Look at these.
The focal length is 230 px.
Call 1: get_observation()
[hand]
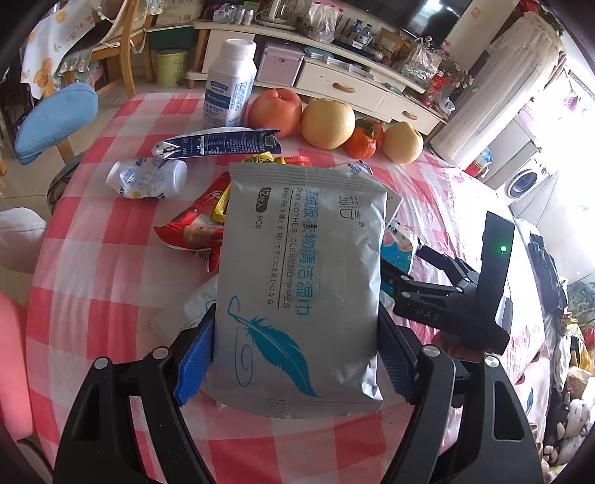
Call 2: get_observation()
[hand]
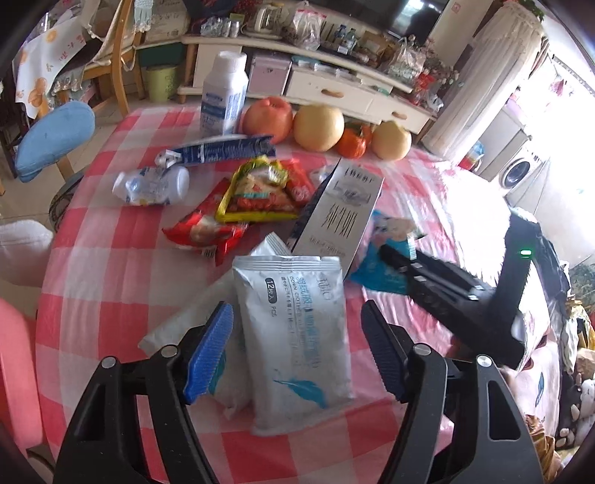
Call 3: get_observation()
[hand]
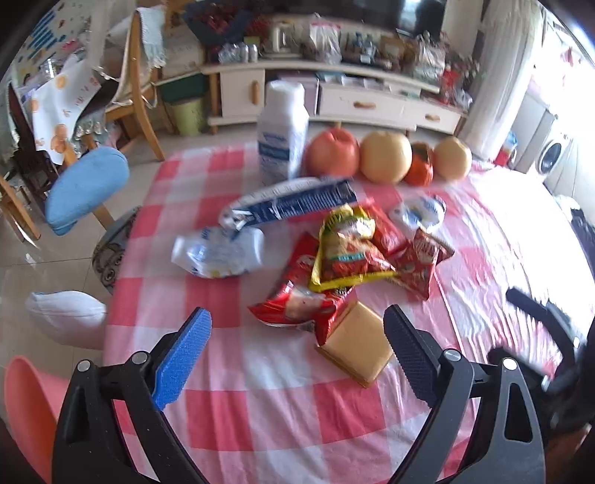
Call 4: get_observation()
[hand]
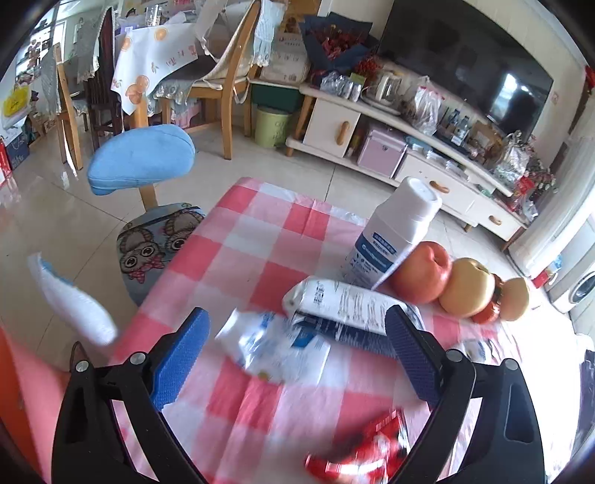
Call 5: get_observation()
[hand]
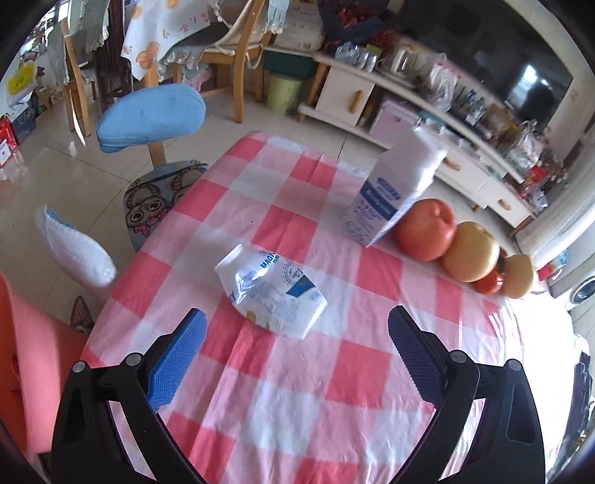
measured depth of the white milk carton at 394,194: 186 mm.
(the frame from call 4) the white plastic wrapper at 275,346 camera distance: 171 mm.
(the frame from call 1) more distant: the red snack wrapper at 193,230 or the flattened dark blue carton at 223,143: The flattened dark blue carton.
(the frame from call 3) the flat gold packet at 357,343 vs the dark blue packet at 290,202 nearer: The flat gold packet.
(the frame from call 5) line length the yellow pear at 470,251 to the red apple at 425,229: 72 mm.
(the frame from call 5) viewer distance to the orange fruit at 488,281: 238 mm.
